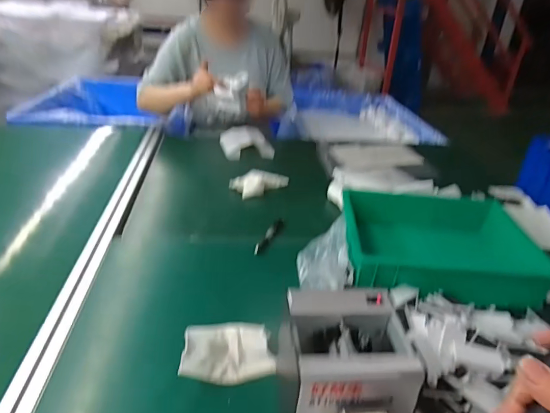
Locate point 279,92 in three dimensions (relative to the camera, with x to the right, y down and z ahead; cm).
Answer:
(1.7, -40.9, 142.8)

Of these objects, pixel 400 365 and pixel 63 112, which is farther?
pixel 63 112

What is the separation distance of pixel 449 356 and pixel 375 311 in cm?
15.7

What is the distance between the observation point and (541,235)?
0.891m

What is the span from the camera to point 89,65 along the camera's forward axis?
2164mm

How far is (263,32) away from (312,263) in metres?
0.911

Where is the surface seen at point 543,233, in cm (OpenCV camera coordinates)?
(59.4, 6.0, 88.3)

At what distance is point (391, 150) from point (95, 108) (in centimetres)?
135.0

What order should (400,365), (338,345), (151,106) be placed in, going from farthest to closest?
(151,106), (338,345), (400,365)

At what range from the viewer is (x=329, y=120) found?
184.2 centimetres

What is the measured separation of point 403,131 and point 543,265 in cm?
102.2

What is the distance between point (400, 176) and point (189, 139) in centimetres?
76.2

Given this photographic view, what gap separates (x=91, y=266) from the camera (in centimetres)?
69.5

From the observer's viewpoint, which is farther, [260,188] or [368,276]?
[260,188]

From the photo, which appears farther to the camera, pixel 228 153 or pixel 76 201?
pixel 76 201

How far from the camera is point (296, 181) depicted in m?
1.035

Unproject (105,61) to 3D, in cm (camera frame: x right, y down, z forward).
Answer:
(-95.2, -80.9, 223.8)

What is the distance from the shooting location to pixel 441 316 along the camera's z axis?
60.9 centimetres

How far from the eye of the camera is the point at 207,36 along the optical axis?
128.2 cm

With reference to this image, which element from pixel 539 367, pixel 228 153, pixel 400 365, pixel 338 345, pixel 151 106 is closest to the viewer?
pixel 539 367

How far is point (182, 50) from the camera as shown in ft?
4.222

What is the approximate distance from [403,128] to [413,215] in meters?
0.868

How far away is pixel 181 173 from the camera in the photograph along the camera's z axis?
1.314m
